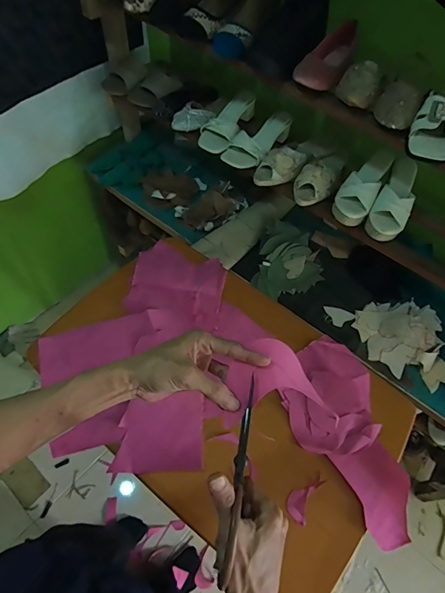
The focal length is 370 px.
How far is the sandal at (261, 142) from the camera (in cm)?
98.9
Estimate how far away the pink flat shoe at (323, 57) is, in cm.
75.5
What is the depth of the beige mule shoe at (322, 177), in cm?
93.1
